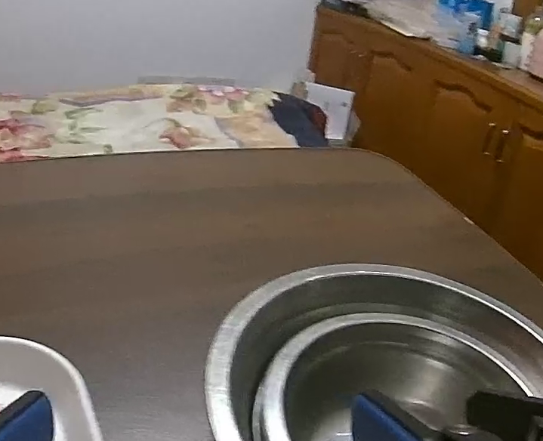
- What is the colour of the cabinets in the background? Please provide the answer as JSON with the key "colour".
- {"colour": "brown"}
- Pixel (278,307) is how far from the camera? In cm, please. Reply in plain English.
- The distance from the camera to pixel (278,307) is 21.7 cm.
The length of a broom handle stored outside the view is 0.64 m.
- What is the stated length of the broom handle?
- The stated length of the broom handle is 0.64 m.
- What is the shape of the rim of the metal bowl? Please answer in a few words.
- Round, like a circle.
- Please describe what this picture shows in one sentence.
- The picture shows nested metal bowls and part of a white container on a dark brown table, with floral fabric and wooden cabinets in the background.
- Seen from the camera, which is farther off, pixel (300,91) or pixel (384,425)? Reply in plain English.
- When pixel (300,91) and pixel (384,425) are compared by camera distance, the farther is pixel (300,91).
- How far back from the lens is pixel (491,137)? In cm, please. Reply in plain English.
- Measured from the camera, pixel (491,137) is 156.8 cm away.
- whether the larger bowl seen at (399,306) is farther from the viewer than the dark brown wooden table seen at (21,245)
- nope
